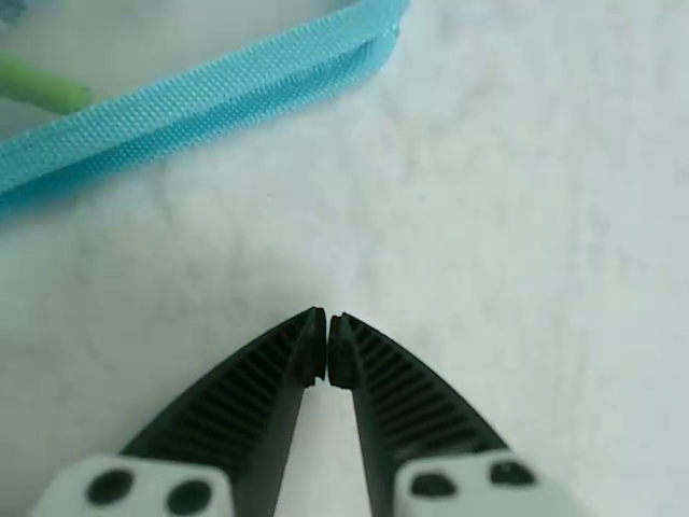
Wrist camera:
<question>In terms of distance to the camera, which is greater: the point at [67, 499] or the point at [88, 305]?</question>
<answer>the point at [88, 305]</answer>
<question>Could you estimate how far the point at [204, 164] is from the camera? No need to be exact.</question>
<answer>roughly 15 centimetres</answer>
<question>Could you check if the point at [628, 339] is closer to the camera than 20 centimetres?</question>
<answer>yes</answer>
